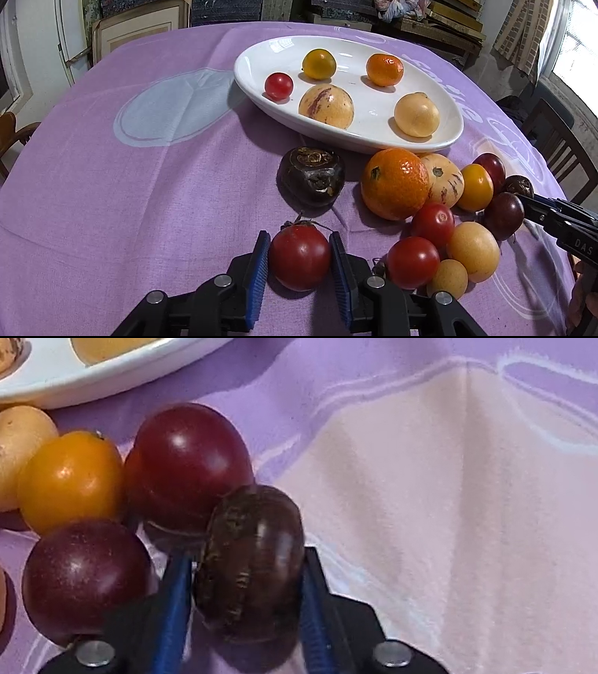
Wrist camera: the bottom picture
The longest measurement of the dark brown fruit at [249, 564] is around four centimetres.
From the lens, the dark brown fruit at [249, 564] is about eleven centimetres away.
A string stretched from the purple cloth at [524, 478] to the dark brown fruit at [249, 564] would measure ten centimetres.
